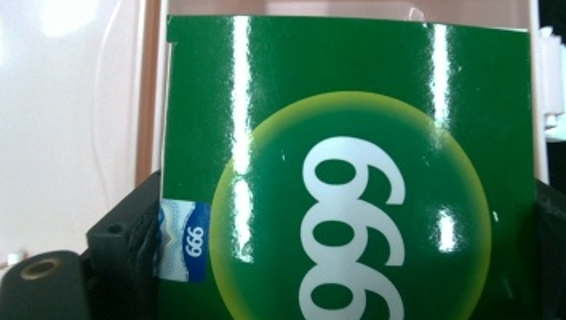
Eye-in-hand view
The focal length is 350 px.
[request] Give a pixel on the green carton, and its distance along the optical axis in cm.
[reply] (350, 191), 7.1 cm
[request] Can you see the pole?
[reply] No.
